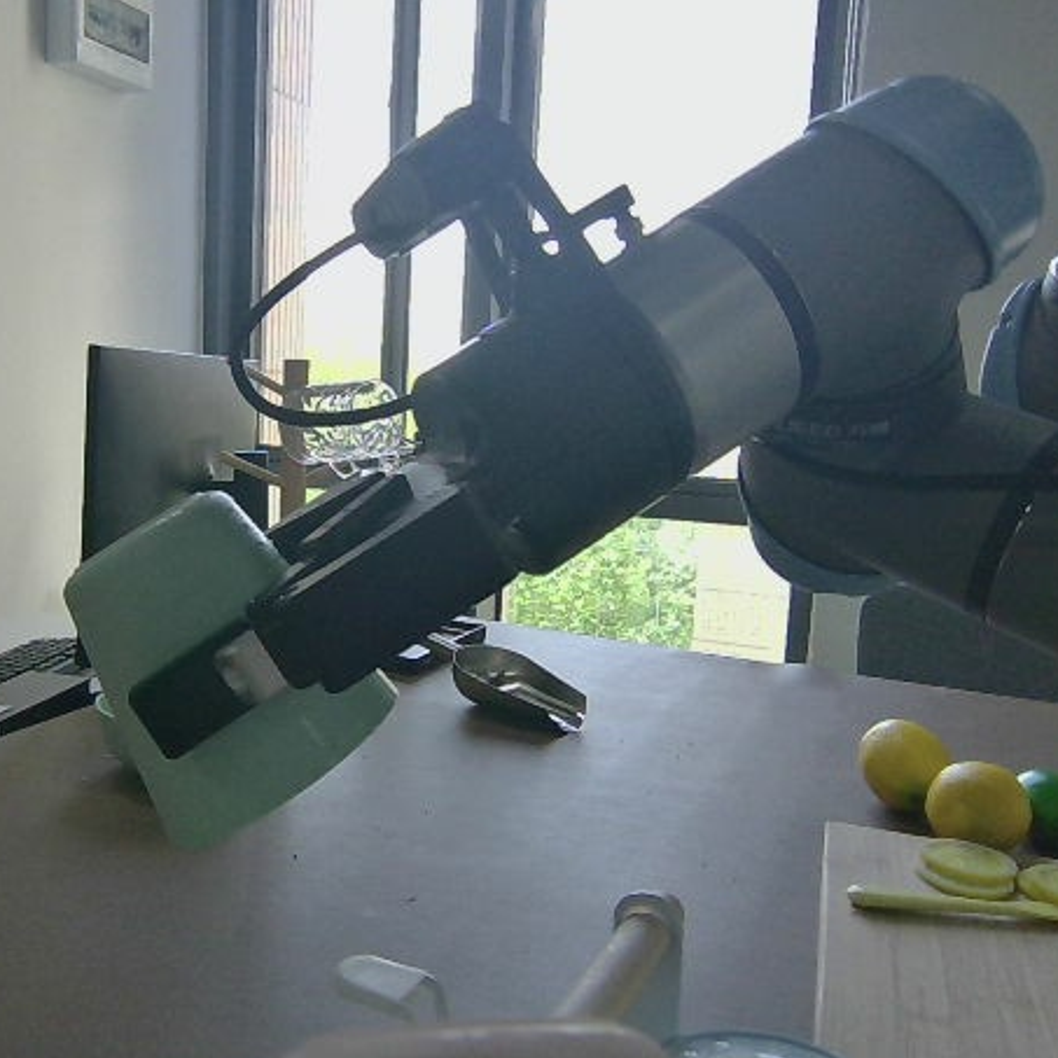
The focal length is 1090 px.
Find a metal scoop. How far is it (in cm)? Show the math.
Position in the image: (491, 676)
Endpoints: (451, 664), (586, 704)
Span in pixels = √((586 − 451)² + (704 − 664)²) = 141 px
Actual span ≈ 13.7 cm
Distance = focal length × actual span / span in pixels = 1090 × 13.7 / 141 = 105.9 cm
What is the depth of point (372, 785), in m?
0.869
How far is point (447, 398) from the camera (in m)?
0.315
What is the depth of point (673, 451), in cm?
31.1
